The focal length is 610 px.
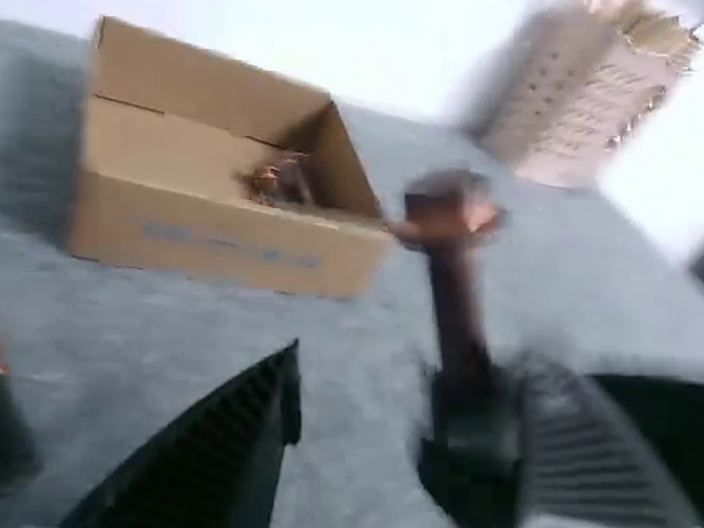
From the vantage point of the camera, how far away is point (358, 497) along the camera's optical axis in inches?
9.59

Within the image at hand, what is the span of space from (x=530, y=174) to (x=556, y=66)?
99 millimetres

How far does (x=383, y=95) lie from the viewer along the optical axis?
540mm

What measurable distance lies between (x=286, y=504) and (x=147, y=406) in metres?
0.063

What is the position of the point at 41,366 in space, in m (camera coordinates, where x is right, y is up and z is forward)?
(-0.111, -0.037, 0.218)

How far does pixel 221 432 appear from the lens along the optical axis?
10.4cm

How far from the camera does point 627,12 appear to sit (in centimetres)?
53.3

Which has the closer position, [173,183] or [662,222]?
[173,183]

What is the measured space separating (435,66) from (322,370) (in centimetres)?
34.4

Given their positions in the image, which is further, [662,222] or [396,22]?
[662,222]

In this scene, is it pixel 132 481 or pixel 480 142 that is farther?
pixel 480 142

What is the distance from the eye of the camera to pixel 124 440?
212 millimetres

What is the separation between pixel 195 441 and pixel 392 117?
0.497 m

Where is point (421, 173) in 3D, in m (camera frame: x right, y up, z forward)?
(0.058, 0.076, 0.516)

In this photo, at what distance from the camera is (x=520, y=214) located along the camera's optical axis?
540mm

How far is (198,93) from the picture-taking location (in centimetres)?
38.2

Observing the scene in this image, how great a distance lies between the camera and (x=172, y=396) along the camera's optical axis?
9.23 inches

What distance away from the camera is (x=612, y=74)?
51.0 centimetres

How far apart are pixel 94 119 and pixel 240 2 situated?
0.498 feet

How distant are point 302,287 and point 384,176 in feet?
0.625

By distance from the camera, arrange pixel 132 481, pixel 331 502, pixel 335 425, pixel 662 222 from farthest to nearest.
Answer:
pixel 662 222
pixel 335 425
pixel 331 502
pixel 132 481

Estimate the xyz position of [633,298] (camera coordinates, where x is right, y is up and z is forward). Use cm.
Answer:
(23.3, -2.9, 51.6)

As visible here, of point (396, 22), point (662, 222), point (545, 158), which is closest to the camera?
point (396, 22)
